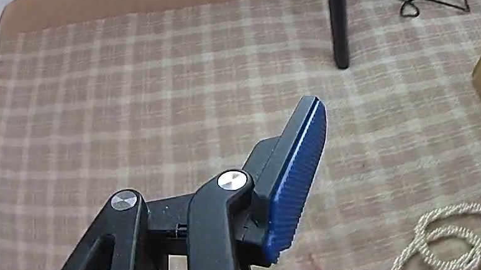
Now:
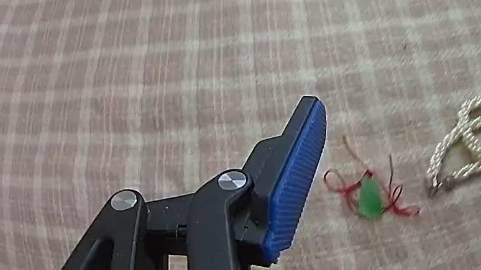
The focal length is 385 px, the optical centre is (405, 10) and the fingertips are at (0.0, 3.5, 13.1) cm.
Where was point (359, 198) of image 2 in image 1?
out of view
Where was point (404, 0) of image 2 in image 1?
[363, 115]
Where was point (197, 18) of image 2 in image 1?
[171, 142]
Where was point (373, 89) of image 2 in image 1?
[335, 209]
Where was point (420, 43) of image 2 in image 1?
[378, 159]
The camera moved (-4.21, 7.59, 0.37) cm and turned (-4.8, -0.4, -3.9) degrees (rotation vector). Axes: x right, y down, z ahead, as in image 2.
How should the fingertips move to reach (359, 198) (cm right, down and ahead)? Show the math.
Same point in image 1: out of view, so can't triangulate
Estimated depth ≈ 23.9 cm
Right of the camera ≈ -3.2 cm
Down from the camera ≈ 12.9 cm
Offset = (right, down, depth) − fingertips = (-3.2, 12.9, 23.9) − (0.0, 3.5, 13.1) = (-3.2, 9.4, 10.8) cm
If I closed now, would that point be between the fingertips? no
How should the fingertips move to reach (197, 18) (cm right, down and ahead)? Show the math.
Same point in image 1: (171, 142)
Lens distortion: too large to triangulate
Estimated depth ≈ 30.0 cm
Right of the camera ≈ -18.1 cm
Down from the camera ≈ 0.8 cm
Offset = (right, down, depth) − fingertips = (-18.1, 0.8, 30.0) − (0.0, 3.5, 13.1) = (-18.1, -2.7, 16.9) cm
If I closed now, would that point be between the fingertips? no
